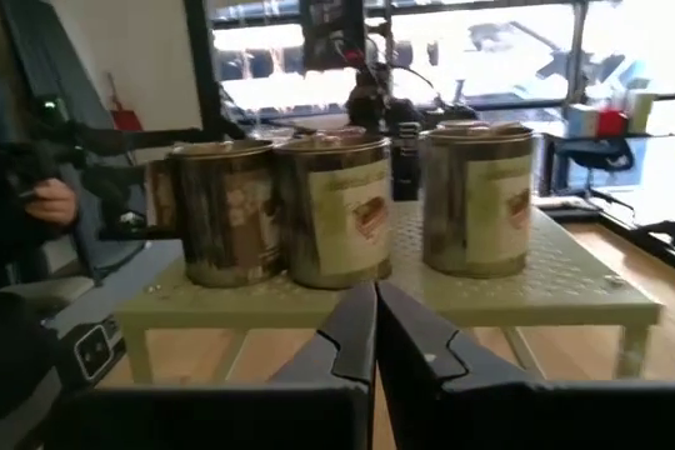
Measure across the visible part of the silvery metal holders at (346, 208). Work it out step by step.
Physical size ~ 6.7 cm
Edges: (288, 211), (389, 206)
Apparent size = sqrt((389 - 288)**2 + (211 - 206)**2) = 101 px
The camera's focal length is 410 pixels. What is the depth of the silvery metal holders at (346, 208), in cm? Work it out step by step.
Distance = focal length * physical size / apparent size = 410 * 6.7 / 101 = 27.2 cm
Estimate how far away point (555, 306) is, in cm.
22.9
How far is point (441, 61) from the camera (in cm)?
349.8
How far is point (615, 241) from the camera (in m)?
0.69
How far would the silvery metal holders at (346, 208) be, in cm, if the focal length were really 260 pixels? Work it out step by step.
Distance = focal length * physical size / apparent size = 260 * 6.7 / 101 = 17.2 cm
